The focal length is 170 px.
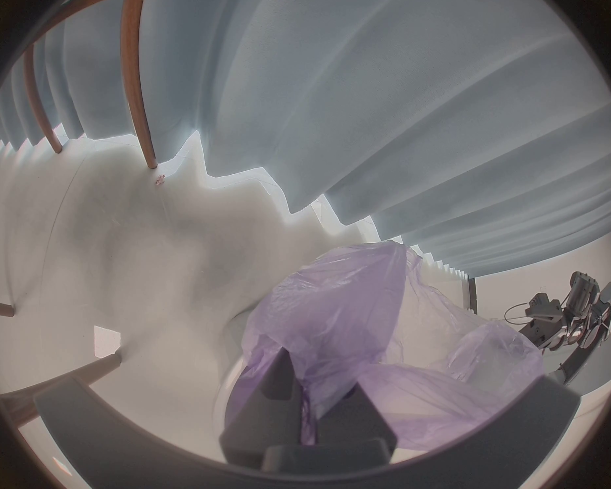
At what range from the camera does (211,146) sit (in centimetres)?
27.0

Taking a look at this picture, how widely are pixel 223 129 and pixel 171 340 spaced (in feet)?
1.32

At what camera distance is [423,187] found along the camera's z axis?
0.31m

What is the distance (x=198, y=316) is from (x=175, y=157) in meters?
0.38

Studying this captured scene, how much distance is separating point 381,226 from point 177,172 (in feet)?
2.14

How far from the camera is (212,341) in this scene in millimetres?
294

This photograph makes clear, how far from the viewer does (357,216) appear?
468mm

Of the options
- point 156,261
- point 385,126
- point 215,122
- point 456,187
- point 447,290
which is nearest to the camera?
point 385,126

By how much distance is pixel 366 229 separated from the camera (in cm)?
64.0

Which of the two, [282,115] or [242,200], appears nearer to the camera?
[282,115]

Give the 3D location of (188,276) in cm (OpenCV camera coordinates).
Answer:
(-24.0, 6.5, 30.4)

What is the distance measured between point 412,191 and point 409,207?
0.624 ft

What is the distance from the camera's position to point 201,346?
0.28 m

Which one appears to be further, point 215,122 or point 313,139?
point 313,139

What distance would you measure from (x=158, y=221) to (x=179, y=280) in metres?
0.14

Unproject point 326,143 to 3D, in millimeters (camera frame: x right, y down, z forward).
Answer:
(38, -180, 276)

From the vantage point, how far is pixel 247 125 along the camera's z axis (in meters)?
0.26

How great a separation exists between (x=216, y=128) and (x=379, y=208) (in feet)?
1.30

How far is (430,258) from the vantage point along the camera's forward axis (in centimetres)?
92.8

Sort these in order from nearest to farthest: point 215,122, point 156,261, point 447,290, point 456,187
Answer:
point 215,122 < point 156,261 < point 456,187 < point 447,290

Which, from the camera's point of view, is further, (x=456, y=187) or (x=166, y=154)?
(x=456, y=187)

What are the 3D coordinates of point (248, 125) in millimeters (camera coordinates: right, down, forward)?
(-100, -211, 255)

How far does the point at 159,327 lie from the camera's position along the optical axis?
0.25 m
